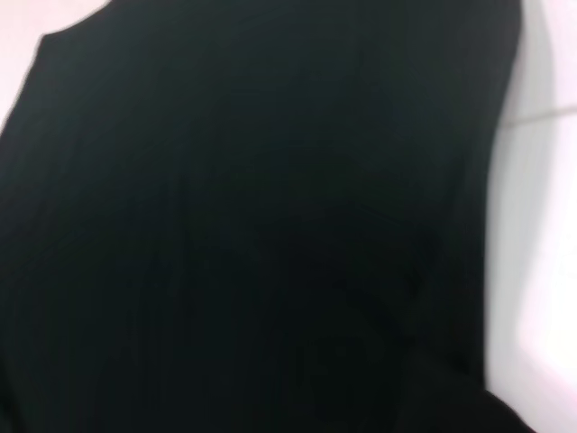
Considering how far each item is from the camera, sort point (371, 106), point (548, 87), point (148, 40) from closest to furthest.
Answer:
point (548, 87) < point (371, 106) < point (148, 40)

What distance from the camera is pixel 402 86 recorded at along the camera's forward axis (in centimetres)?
34.5

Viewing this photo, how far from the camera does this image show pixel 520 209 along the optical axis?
0.874ft

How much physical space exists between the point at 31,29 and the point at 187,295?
55.1cm

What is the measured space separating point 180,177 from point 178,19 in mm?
205

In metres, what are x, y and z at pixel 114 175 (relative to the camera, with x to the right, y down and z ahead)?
(-0.147, -0.035, 0.450)

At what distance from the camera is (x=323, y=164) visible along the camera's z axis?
343mm

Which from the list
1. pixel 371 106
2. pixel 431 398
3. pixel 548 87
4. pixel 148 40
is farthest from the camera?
pixel 148 40

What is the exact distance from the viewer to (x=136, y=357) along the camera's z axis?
1.095 ft

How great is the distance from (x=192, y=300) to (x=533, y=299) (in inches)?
7.60

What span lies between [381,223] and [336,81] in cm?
12.6

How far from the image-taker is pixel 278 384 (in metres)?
0.278

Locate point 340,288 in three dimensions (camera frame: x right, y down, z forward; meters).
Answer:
(0.025, 0.038, 0.291)

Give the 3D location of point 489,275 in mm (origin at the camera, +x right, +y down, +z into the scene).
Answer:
(92, 27, 257)

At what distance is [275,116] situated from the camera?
390 mm

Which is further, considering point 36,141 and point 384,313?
point 36,141

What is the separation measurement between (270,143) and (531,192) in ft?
0.577

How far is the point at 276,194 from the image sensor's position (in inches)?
13.76

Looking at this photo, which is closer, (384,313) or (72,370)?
(384,313)

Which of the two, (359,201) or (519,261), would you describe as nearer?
(519,261)

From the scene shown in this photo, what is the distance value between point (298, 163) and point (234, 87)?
114 millimetres

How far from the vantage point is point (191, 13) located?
52.3cm

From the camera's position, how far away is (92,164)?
47.4cm
